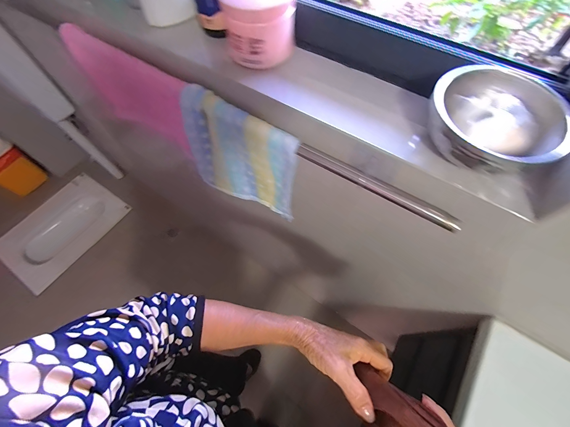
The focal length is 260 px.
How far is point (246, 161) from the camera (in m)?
0.46
